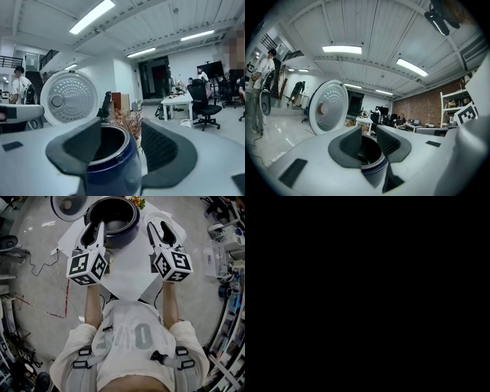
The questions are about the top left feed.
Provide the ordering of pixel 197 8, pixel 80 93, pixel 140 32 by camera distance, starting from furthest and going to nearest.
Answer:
pixel 140 32 > pixel 197 8 > pixel 80 93

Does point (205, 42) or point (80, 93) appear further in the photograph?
point (205, 42)

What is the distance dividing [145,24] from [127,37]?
833 millimetres

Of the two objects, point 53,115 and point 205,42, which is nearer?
point 53,115

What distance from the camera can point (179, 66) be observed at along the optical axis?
12.778 feet

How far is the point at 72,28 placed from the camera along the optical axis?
149.2 cm

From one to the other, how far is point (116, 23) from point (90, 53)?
2403mm

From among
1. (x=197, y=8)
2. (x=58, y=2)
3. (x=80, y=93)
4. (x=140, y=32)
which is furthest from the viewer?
(x=140, y=32)

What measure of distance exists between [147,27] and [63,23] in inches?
95.49

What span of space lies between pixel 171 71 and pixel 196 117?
263.6cm

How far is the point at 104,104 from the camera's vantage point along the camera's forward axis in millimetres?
3274

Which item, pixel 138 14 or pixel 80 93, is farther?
pixel 138 14

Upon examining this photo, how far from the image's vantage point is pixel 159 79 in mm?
4658

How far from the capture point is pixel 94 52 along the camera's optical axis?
3.767m

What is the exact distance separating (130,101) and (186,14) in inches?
155.21

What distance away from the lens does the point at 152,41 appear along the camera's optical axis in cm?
327.0

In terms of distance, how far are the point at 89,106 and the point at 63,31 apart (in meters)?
2.876

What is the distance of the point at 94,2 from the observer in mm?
1224

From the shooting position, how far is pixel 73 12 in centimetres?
140.0

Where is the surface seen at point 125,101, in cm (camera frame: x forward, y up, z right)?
(384.2, -15.4, 12.5)

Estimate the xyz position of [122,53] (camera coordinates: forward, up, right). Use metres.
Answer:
(4.101, 2.044, 0.002)

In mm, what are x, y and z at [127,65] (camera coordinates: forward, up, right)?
(4414, 1545, 249)

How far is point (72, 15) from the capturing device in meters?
1.431
